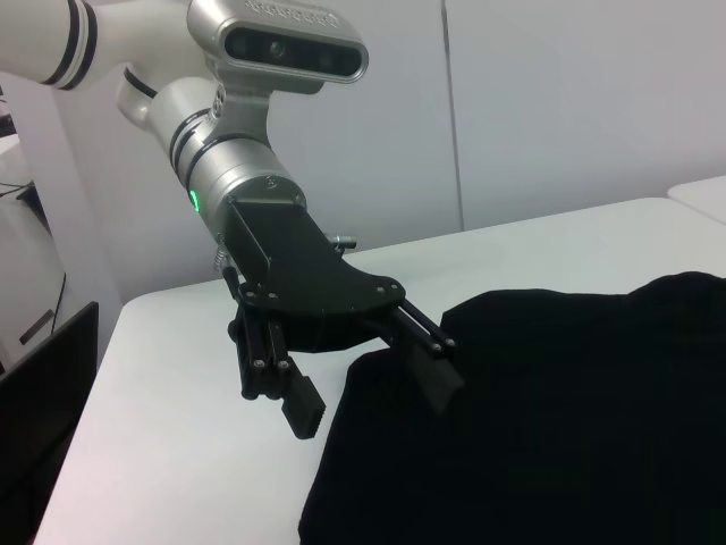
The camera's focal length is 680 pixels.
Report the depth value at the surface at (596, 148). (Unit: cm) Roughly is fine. 79
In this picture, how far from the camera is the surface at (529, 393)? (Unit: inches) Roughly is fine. 18
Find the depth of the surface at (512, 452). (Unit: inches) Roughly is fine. 16
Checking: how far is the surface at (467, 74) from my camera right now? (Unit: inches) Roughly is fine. 29
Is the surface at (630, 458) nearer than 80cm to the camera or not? Yep.
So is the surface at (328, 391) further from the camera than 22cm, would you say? Yep.
